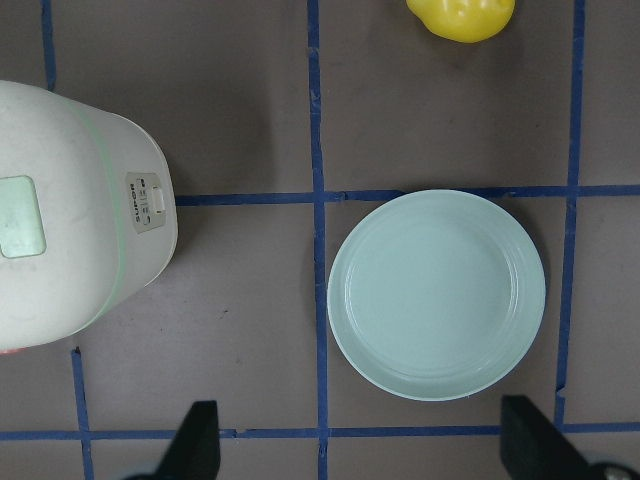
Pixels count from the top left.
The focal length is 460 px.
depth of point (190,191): 44.3 centimetres
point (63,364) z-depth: 47.0 centimetres
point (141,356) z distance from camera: 46.8 centimetres
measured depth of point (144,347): 46.7 centimetres
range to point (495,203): 44.1 centimetres
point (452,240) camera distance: 43.8 centimetres
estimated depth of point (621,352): 46.0 centimetres
